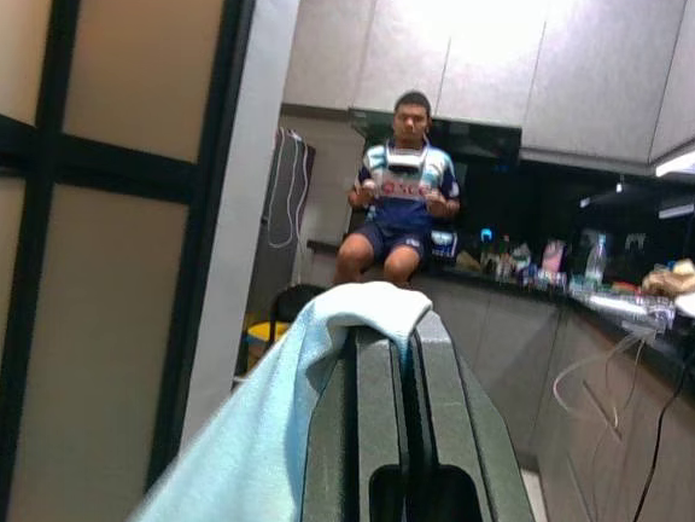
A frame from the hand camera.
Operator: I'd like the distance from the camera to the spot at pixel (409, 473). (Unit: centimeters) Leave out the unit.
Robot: 7
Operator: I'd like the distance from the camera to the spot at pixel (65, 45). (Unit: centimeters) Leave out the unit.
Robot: 79
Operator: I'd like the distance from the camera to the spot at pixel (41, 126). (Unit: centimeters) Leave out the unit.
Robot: 79
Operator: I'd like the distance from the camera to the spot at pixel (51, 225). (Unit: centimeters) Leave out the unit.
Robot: 82
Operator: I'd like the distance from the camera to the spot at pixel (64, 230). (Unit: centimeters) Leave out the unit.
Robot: 84
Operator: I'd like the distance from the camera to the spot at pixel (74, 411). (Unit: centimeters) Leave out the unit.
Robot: 89
